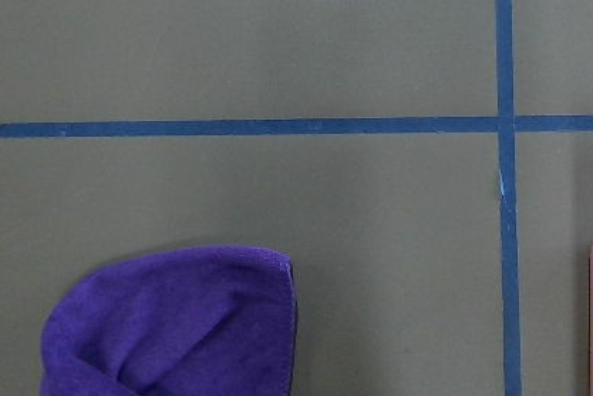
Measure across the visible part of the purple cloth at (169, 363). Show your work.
Actual size ~ 15.0 cm
Endpoints: (43, 363), (292, 363)
Size in the image = 292 - 43 = 249 px
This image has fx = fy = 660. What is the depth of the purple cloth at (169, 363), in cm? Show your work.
Depth = focal length * actual size / size in the image = 660 * 15.0 / 249 = 39.8 cm
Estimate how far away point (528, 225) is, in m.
0.406
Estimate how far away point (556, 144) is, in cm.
41.0
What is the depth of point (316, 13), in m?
0.432
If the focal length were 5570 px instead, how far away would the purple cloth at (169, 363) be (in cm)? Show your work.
Depth = focal length * actual size / size in the image = 5570 * 15.0 / 249 = 335.5 cm
